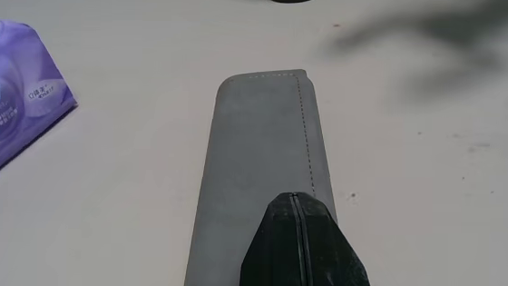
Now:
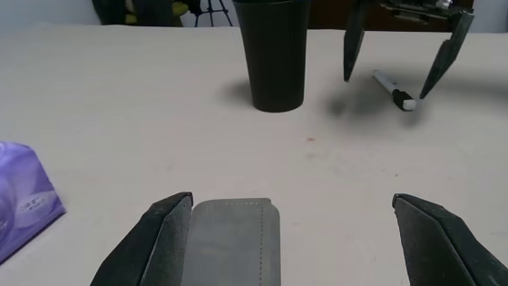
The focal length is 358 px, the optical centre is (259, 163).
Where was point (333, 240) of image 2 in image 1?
[374, 113]
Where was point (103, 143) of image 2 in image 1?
[108, 42]
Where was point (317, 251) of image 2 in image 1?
[357, 124]
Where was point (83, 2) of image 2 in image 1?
out of view
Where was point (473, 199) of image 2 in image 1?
out of view
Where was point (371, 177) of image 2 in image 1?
[409, 55]
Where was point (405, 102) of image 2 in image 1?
out of view
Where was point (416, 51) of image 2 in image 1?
out of view
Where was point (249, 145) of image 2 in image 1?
[269, 34]
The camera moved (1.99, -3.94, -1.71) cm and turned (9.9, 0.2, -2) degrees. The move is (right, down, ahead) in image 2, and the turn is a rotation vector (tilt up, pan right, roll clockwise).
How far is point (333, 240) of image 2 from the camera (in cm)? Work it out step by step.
Match in image 1: (374, 113)
Lens distortion: small
With the camera's turn undone = (374, 113) rotated by (-9.9, -0.2, 2) degrees = (372, 179)
Parallax in y = 179 - 240 = -61 px
Pixels from centre = 179 - 163 = 16 px
Depth = (focal length * move down - pixels from centre * move ahead) / parallax = (358 * (-3.94) - 16 * (-1.71)) / (-61) = (-1410.52 - (-27.36)) / (-61) = -1383.16 / (-61) = 22.7 cm
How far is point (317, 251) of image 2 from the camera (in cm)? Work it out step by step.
Match in image 1: (357, 124)
Lens distortion: small
With the camera's turn undone = (357, 124) rotated by (-9.9, -0.2, 2) degrees = (356, 189)
Parallax in y = 189 - 251 = -62 px
Pixels from centre = 189 - 163 = 26 px
Depth = (focal length * move down - pixels from centre * move ahead) / parallax = (358 * (-3.94) - 26 * (-1.71)) / (-62) = (-1410.52 - (-44.46)) / (-62) = -1366.06 / (-62) = 22.0 cm
